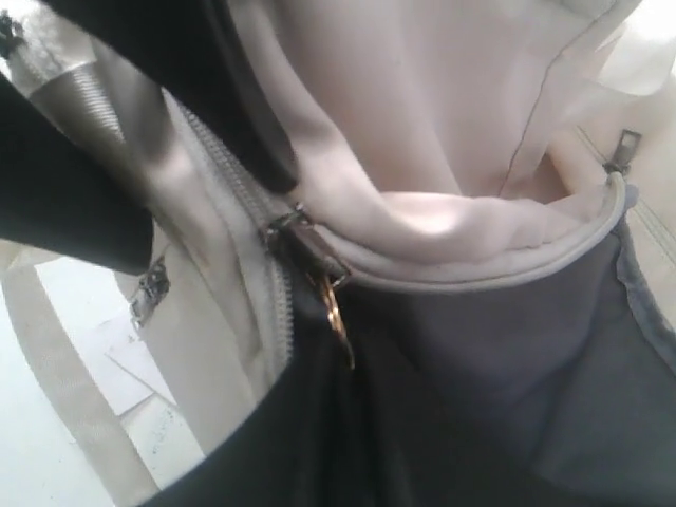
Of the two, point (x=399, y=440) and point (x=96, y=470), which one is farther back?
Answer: point (x=96, y=470)
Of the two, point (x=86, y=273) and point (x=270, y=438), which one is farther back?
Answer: point (x=86, y=273)
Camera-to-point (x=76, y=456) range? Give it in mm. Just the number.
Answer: 280
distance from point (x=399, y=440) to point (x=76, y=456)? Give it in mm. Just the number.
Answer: 269
